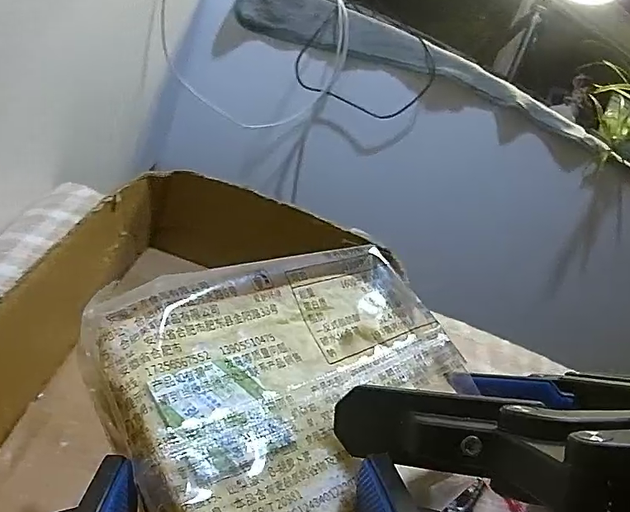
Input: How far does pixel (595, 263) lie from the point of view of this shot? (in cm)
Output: 83.0 centimeters.
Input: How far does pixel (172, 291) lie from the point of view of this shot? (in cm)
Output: 13.3 centimeters.
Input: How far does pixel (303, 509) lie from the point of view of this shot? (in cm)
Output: 10.6 centimeters.
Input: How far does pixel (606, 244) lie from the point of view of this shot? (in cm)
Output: 81.2 centimeters.
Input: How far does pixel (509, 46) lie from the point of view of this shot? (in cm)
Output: 137.2 centimeters.
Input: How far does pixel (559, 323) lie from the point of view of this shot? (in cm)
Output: 88.9 centimeters.
